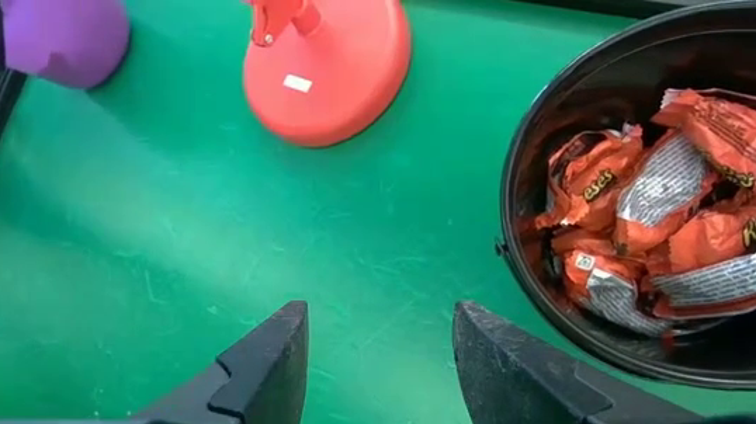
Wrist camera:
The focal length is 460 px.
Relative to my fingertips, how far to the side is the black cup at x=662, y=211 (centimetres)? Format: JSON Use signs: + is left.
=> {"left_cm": -14.8}
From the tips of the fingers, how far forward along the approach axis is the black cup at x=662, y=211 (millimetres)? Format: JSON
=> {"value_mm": 127}
